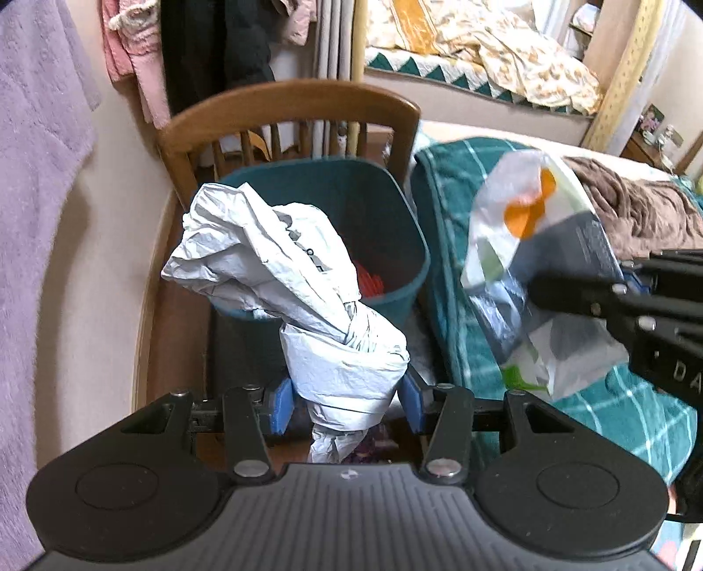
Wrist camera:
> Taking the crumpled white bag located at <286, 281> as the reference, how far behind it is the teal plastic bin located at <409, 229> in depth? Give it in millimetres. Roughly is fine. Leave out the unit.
245
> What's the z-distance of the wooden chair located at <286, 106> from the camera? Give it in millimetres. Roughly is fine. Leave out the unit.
481
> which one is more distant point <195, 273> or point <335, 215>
point <335, 215>
